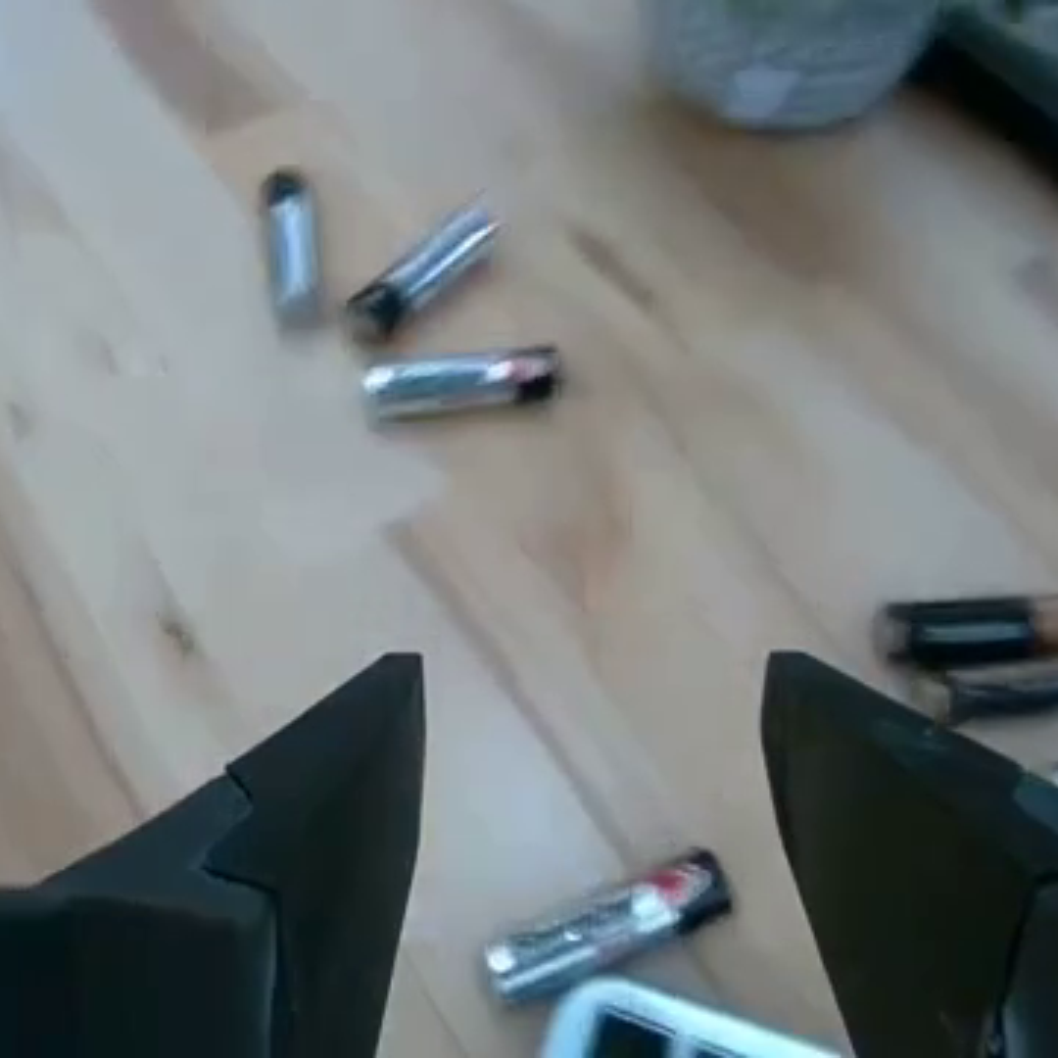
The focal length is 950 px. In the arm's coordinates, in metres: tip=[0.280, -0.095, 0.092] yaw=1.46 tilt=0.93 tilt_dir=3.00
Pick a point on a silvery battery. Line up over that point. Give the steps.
Silvery battery: at (606, 918)
Where the gripper would land: (537, 880)
Gap right in the image ~ 0.013 m
Gap up in the image ~ -0.008 m
Image right, in the arm's axes = (cos(yaw), sin(yaw)) = (cos(1.46), sin(1.46)) = (0.111, 0.994)
Image up, in the arm's axes = (-sin(yaw), cos(yaw)) = (-0.994, 0.111)
Move = gap right * image right + gap up * image up = 0.013 * (0.111, 0.994) + (-0.008) * (-0.994, 0.111) = (0.009, 0.012) m
New position = tip + move = (0.280, -0.095) + (0.009, 0.012) = (0.289, -0.083) m
Length of the move = sqrt(0.009**2 + 0.012**2) = 0.015 m
Lined up before moving (within 0.02 m)? 0.015 < 0.02, so yes
